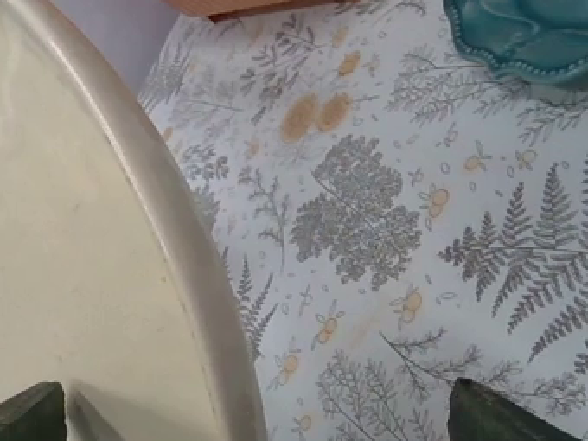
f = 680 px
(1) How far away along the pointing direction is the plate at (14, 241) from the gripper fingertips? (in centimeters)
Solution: 2.8
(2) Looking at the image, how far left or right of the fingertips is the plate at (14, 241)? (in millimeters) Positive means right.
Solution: -55
